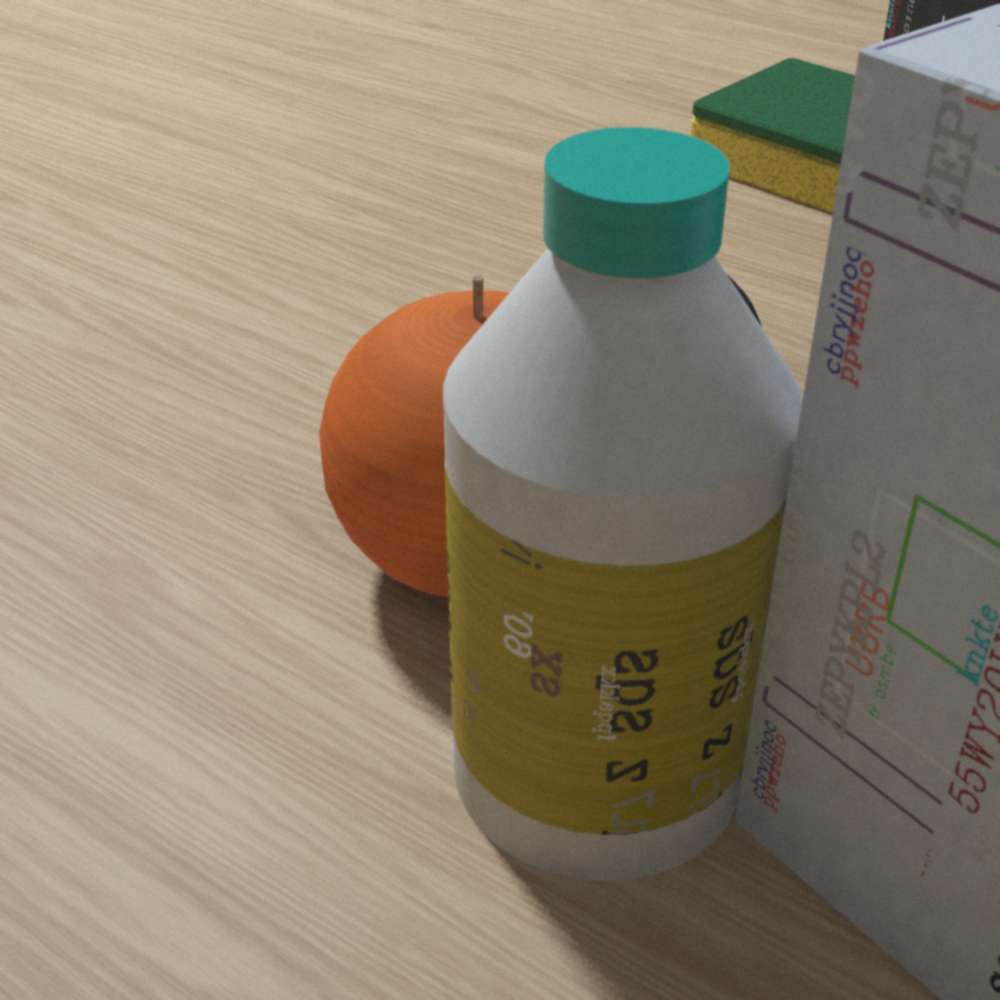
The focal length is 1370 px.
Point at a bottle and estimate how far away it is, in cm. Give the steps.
Position in the image: (614, 519)
Edge pixels: (445, 475), (780, 530)
Span in pixels = √((780 − 445)² + (530 − 475)²) = 339 px
True span ≈ 6.1 cm
Depth = focal length × true span / span in pixels = 1370 × 6.1 / 339 = 24.7 cm
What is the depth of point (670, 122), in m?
0.605
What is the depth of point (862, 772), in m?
0.254
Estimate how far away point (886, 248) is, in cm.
20.3
